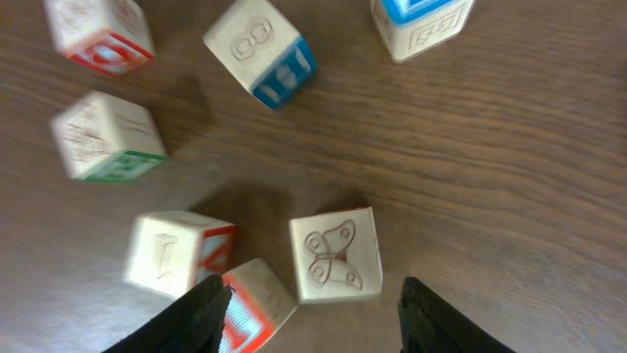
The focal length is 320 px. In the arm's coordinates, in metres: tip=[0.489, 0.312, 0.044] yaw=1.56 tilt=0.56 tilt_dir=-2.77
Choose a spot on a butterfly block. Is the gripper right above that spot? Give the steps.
Butterfly block: pixel (334, 236)
Where the gripper would land: (323, 277)
Gap right in the image: about 0.004 m
Gap up in the image: about 0.015 m
Image right, in the arm's axes = (cos(yaw), sin(yaw)) = (cos(1.56), sin(1.56)) = (0.011, 1.000)
Image up, in the arm's axes = (-sin(yaw), cos(yaw)) = (-1.000, 0.011)
Move = gap right * image right + gap up * image up = 0.004 * (0.011, 1.000) + 0.015 * (-1.000, 0.011) = (-0.015, 0.004) m
New position = tip + move = (0.489, 0.312) + (-0.015, 0.004) = (0.474, 0.316) m
Distance to move = sqrt((-0.015)^2 + 0.004^2) = 0.016 m
Lined up (within 0.02 m)? 0.016 < 0.02, so yes
